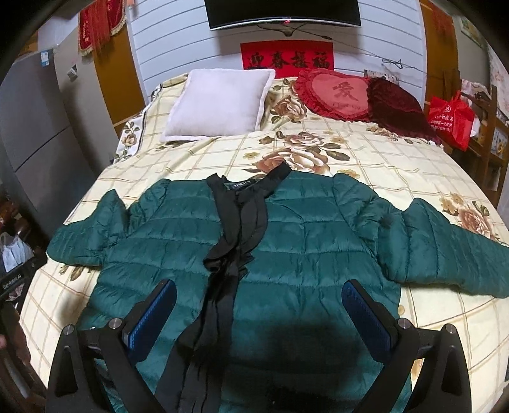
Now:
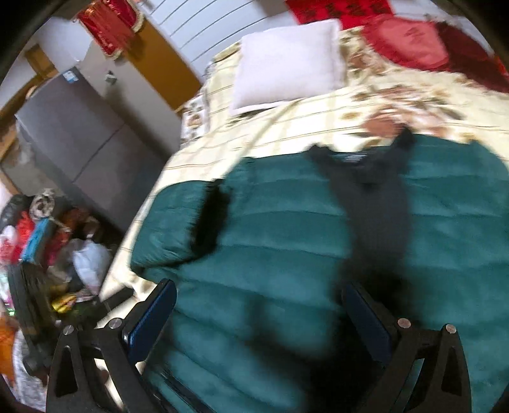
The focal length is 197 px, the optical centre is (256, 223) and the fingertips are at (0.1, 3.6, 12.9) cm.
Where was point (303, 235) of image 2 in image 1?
[193, 232]
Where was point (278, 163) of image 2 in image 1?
[186, 185]
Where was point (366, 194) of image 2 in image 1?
[239, 209]
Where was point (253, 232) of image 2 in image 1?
[160, 230]
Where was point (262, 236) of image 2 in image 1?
[166, 232]
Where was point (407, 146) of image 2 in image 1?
[279, 178]
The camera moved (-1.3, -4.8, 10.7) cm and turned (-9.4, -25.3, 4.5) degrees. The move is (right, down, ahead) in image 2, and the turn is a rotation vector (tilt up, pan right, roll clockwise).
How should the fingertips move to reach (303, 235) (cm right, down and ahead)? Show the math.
Same point in image 1: (193, 232)
Lens distortion: small
Without the rotation = (193, 232) rotated by (9.4, 25.3, -4.5) degrees = (282, 201)
Parallax in y = 201 - 235 = -34 px
Pixels from centre = 201 - 223 = -22 px
Depth = (focal length · move down - pixels from centre · move ahead) / parallax = (197 · (-4.8) - (-22) · 10.7) / (-34) = (-945.6 - (-235.4)) / (-34) = -710.2 / (-34) = 20.9 cm
Right of the camera ≈ 5.2 cm
Down from the camera ≈ 1.3 cm
From the fingertips = (right, down, depth) - fingertips = (5.2, 1.3, 20.9) - (0.1, 3.6, 12.9) = (5.1, -2.3, 8.0) cm
Would closing now pinch that exact spot? no
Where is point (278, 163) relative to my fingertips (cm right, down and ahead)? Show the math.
Same point in image 1: (186, 185)
Lens distortion: small
Without the rotation = (186, 185) rotated by (9.4, 25.3, -4.5) degrees = (271, 155)
Parallax in y = 155 - 163 = -8 px, too small to triangulate
Depth ≈ 29.6 cm
Right of the camera ≈ 3.4 cm
Down from the camera ≈ -9.4 cm
From the fingertips = (right, down, depth) - fingertips = (3.4, -9.4, 29.6) - (0.1, 3.6, 12.9) = (3.3, -13.0, 16.7) cm
Would closing now pinch that exact spot? no
